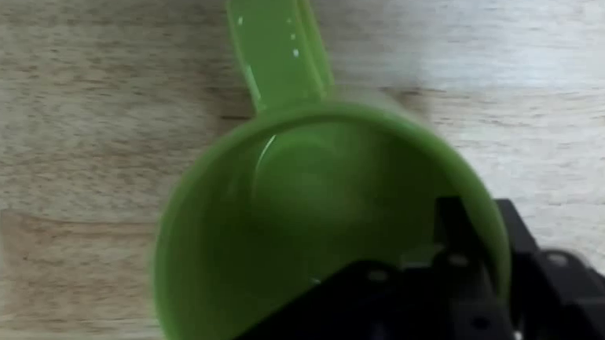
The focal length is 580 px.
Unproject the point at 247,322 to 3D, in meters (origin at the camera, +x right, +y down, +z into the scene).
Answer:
(-0.016, 0.046, 0.179)

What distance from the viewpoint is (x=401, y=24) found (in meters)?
0.234

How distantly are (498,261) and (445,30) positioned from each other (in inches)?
4.98

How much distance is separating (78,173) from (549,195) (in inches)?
8.03

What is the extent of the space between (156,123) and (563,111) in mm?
173

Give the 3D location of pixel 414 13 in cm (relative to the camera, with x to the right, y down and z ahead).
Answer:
(4.6, -6.4, 23.3)

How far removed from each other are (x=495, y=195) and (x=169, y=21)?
6.11 inches

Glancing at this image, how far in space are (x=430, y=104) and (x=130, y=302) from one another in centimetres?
16.0

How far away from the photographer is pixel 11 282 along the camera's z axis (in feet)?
0.891

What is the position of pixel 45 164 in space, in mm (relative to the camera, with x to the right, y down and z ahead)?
(-107, -2, 259)

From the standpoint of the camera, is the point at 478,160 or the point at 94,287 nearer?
the point at 478,160

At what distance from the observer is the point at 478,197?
0.462 feet

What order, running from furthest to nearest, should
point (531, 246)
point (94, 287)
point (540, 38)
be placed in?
point (94, 287), point (540, 38), point (531, 246)

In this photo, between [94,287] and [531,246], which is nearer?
[531,246]

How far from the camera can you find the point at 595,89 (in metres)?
0.232

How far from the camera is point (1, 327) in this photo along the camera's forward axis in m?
0.276

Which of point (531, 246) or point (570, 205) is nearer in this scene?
point (531, 246)

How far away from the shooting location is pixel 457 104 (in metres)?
0.239

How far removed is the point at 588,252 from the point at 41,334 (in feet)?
0.820

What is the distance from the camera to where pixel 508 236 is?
138 mm

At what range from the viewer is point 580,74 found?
232 mm

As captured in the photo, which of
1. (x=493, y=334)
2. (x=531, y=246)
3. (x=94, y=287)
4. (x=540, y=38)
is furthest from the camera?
(x=94, y=287)

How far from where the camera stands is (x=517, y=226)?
0.143m
